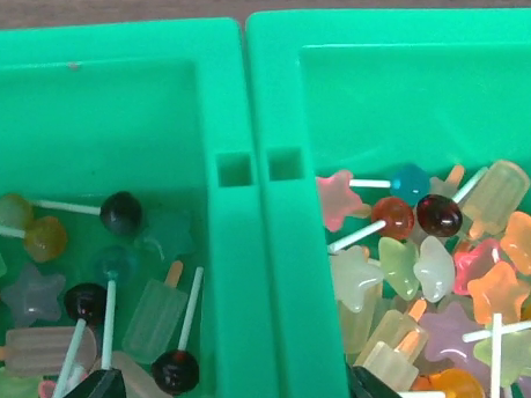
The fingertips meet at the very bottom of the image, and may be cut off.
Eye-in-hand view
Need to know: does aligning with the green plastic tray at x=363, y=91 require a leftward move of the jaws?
No
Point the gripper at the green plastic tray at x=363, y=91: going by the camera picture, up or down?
Up
